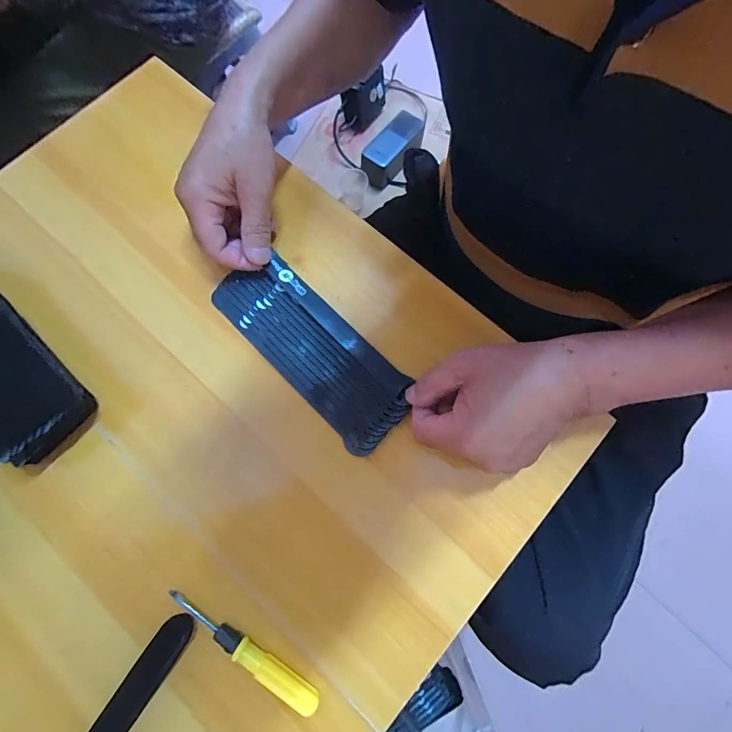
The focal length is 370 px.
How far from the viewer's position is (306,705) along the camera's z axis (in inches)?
10.07

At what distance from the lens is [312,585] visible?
10.83 inches

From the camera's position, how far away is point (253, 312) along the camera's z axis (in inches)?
13.03

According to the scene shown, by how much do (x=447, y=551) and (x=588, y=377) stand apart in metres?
0.17

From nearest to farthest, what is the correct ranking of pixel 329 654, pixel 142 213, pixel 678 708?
1. pixel 329 654
2. pixel 142 213
3. pixel 678 708

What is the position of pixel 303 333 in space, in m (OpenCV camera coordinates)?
(-0.056, -0.029, 0.326)

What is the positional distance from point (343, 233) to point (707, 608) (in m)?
1.07

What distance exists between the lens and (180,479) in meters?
0.29

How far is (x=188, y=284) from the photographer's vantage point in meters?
0.34

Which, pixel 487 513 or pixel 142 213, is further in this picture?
pixel 142 213

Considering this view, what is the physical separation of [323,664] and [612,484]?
0.27 metres

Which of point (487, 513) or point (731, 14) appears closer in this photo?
point (731, 14)

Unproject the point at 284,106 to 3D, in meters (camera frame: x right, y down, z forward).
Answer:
(-0.070, -0.225, 0.320)

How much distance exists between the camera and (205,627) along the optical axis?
10.68 inches

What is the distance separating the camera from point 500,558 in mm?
285

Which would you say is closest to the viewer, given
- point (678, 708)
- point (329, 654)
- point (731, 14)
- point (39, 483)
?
point (731, 14)

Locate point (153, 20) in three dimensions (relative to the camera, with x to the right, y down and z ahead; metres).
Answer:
(-0.298, -0.484, 0.517)

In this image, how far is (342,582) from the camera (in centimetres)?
27.6

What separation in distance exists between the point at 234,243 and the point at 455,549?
31.5 cm

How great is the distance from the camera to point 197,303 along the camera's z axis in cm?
33.9

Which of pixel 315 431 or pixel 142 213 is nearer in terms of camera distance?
pixel 315 431

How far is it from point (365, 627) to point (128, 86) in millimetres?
566

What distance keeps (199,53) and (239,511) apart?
67.4cm
